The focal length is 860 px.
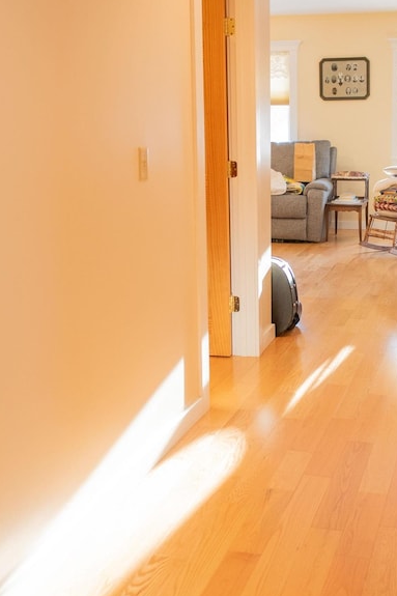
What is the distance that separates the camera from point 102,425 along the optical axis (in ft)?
9.11

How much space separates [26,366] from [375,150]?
7516 millimetres

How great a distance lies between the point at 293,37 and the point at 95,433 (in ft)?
24.0

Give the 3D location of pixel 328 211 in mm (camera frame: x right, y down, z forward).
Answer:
(1304, -866, 8598)

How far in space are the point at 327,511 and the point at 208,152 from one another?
2123mm

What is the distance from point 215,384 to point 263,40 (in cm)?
179

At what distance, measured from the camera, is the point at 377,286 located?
639 cm

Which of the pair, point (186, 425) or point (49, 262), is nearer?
point (49, 262)

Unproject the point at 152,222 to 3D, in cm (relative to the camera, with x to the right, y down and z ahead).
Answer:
(-16, -27, 308)

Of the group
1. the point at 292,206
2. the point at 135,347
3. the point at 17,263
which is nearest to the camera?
the point at 17,263

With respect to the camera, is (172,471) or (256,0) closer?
(172,471)

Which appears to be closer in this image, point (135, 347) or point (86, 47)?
point (86, 47)

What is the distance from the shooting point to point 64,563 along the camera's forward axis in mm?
2542

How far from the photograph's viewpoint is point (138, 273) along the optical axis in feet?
9.79

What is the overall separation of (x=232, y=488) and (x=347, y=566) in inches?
23.8

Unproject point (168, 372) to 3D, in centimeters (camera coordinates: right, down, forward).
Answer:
(-11, 28, 333)

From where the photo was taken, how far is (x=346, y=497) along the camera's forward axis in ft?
9.64

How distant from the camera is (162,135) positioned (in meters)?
3.11

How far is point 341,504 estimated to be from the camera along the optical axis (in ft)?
9.48

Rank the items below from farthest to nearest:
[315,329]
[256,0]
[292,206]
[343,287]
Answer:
[292,206], [343,287], [315,329], [256,0]

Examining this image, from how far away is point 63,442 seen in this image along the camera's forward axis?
253cm

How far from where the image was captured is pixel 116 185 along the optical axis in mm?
2760

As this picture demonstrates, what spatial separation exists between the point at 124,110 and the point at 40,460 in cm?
114
